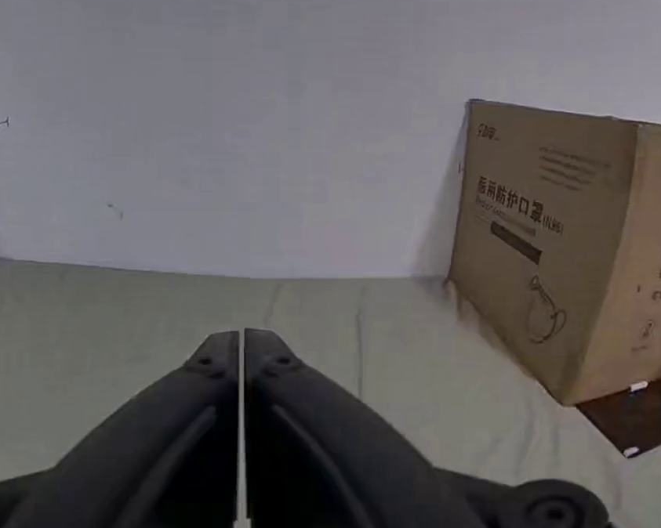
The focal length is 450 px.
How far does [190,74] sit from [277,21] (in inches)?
9.94

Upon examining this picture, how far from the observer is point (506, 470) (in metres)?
0.609

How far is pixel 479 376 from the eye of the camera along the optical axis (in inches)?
33.10

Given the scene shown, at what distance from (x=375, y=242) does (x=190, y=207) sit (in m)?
0.500

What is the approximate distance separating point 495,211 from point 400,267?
32.9cm

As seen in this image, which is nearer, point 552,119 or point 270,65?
point 552,119

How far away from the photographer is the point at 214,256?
3.782 ft

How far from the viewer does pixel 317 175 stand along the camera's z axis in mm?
1117

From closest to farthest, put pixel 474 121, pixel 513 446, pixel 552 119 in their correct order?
pixel 513 446 → pixel 552 119 → pixel 474 121

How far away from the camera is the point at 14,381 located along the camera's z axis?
622mm

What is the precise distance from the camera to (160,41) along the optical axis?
0.916 meters

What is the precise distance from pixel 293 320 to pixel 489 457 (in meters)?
0.515

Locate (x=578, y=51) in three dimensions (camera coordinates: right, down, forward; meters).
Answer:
(0.765, -0.562, 1.103)

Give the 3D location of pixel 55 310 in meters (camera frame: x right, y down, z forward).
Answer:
(-0.592, 0.132, 0.860)

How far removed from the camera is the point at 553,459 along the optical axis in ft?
2.043

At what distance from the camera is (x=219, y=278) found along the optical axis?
3.779ft

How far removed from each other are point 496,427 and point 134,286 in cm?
85.5

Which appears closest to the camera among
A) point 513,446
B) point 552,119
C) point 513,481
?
point 513,481

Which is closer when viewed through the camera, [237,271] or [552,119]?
[552,119]

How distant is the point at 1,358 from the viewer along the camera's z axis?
2.182 ft

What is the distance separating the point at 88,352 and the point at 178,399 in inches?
31.86

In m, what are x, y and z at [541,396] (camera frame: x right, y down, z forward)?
(0.395, 0.261, 0.777)
